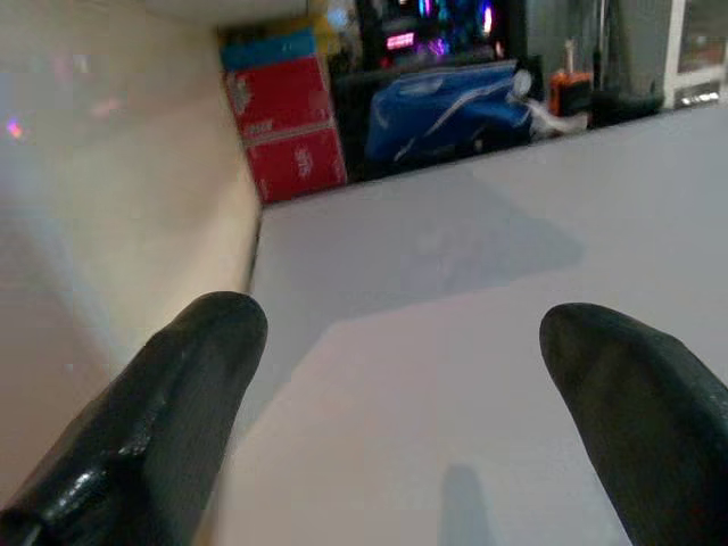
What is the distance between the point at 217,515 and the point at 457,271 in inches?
10.51

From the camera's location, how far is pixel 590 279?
0.358 metres

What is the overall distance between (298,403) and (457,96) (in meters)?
0.658

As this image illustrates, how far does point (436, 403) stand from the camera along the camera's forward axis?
0.273 metres

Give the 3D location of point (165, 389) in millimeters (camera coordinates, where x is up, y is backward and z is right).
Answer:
(-16, -64, -28)

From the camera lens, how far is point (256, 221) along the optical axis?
698 millimetres

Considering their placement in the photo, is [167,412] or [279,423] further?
[279,423]

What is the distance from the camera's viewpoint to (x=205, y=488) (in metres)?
0.076

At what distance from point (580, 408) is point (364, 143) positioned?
814mm

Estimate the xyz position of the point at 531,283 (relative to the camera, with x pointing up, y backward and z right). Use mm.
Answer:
(-7, -368, 130)

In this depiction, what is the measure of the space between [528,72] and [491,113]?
1.076ft

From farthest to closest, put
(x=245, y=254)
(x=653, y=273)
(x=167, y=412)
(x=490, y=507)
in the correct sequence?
(x=245, y=254) > (x=653, y=273) > (x=490, y=507) > (x=167, y=412)

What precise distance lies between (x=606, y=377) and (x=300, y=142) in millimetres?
711

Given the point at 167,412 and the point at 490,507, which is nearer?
the point at 167,412

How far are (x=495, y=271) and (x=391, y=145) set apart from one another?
494 mm

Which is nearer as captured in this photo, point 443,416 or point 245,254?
point 443,416

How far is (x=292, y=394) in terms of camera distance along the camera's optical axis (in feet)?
1.016

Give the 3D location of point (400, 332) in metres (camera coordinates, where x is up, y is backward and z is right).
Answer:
(-0.043, -0.345, 0.025)

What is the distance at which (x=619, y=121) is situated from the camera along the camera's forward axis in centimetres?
84.7

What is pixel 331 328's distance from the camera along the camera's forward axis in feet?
1.222

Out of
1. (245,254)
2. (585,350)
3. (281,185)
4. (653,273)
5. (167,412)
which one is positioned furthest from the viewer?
(281,185)

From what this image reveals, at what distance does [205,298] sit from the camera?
0.091 metres

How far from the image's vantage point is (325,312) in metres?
0.397
